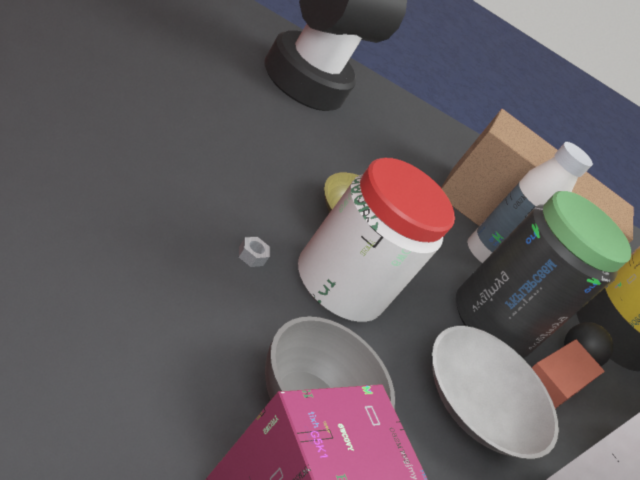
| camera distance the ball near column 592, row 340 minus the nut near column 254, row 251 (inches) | 4 |
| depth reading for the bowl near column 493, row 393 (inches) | 22 |
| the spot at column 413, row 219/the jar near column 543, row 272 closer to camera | spot at column 413, row 219 |
